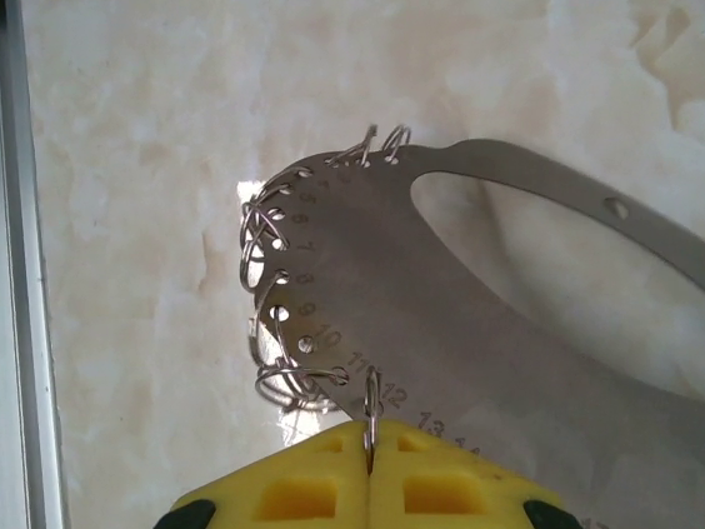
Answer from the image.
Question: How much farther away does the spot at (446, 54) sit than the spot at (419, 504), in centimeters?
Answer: 11.8 centimetres

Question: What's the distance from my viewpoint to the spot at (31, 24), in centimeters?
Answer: 26.0 centimetres

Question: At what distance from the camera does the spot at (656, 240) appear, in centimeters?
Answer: 15.9 centimetres

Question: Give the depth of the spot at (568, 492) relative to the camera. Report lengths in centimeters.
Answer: 14.0 centimetres

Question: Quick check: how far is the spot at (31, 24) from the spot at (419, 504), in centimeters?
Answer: 30.5 centimetres

